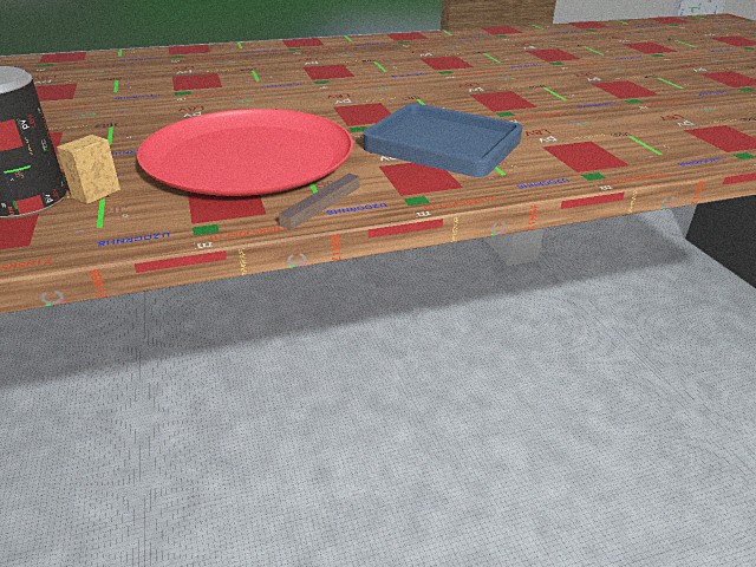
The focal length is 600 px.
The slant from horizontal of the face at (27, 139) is 90 degrees.
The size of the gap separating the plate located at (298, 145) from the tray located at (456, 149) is 15 mm.
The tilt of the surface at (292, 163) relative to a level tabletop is 0 degrees.
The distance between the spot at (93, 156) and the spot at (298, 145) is 205 mm.
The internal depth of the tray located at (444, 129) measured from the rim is 11 mm.
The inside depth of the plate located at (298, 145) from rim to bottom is 14 mm.
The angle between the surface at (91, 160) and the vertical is 0 degrees.
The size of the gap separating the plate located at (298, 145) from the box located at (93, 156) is 23 mm.
